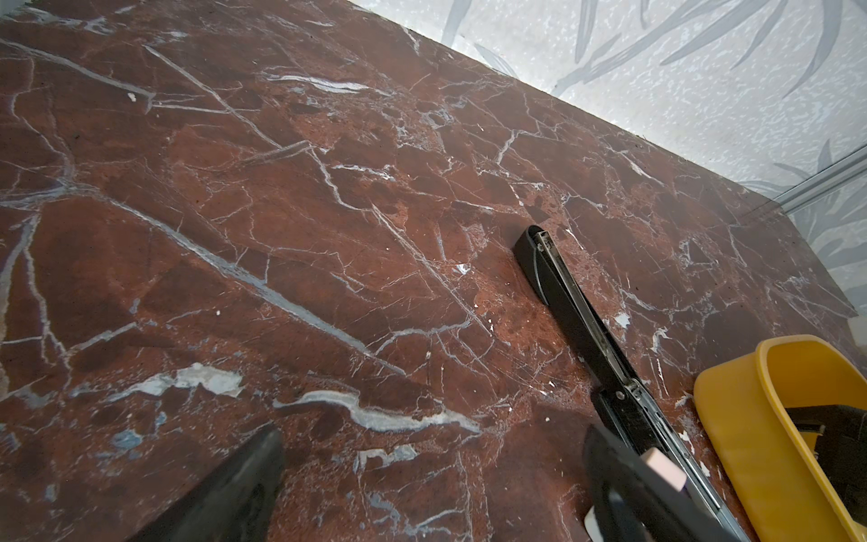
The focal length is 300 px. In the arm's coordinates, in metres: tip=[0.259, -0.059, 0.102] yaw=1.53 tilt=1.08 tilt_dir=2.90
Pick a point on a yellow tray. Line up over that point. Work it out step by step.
Yellow tray: pixel (781, 366)
Spot straight below the gripper: (368, 462)
Offset right in the picture ≈ 0.403 m
Offset up in the picture ≈ 0.081 m
Picture right, in the arm's axes = (cos(yaw), sin(yaw)) = (cos(1.53), sin(1.53)) = (0.041, 0.999)
Picture up, in the arm's axes = (-sin(yaw), cos(yaw)) = (-0.999, 0.041)
Move = offset right × picture right + offset up × picture up = 0.403 × (0.041, 0.999) + 0.081 × (-0.999, 0.041) = (-0.064, 0.406) m
Target = tip + move = (0.259, -0.059) + (-0.064, 0.406) = (0.195, 0.347) m
Distance to move = √((-0.064)² + 0.406²) = 0.411 m
Already lined up (within 0.02 m)? 0.411 ≥ 0.02, so no
